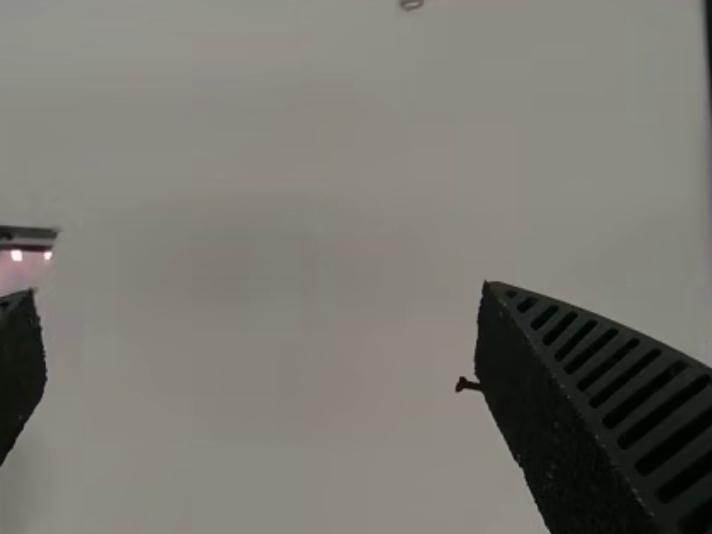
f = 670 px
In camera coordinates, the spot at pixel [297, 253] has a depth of 0.364 m.
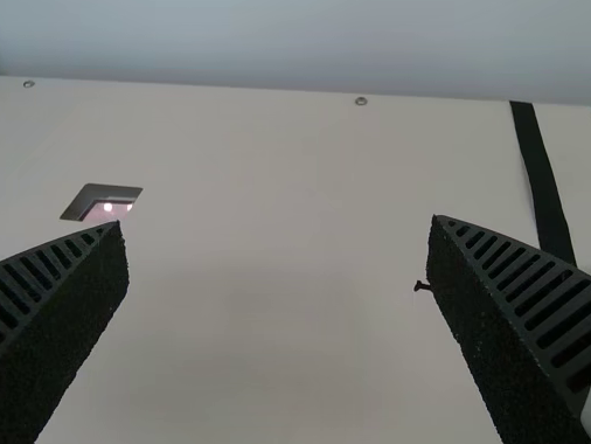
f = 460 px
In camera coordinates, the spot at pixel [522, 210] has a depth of 0.394 m.
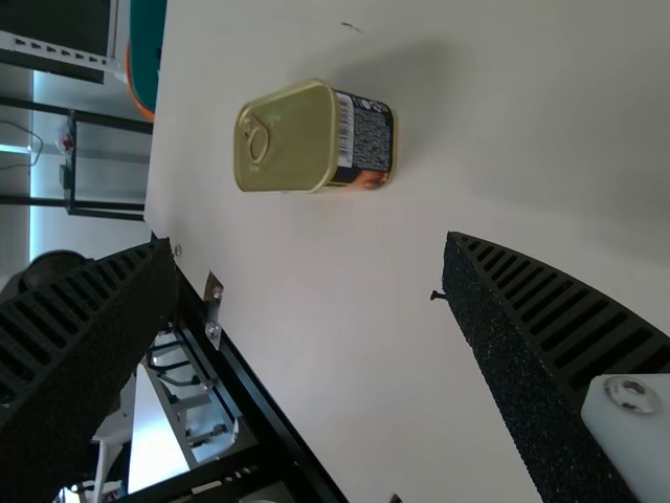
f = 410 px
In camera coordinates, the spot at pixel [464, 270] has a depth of 0.108 m.
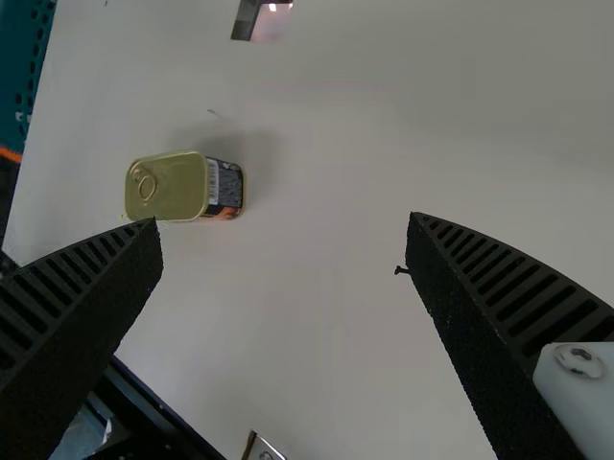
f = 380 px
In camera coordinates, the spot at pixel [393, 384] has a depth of 0.254 m.
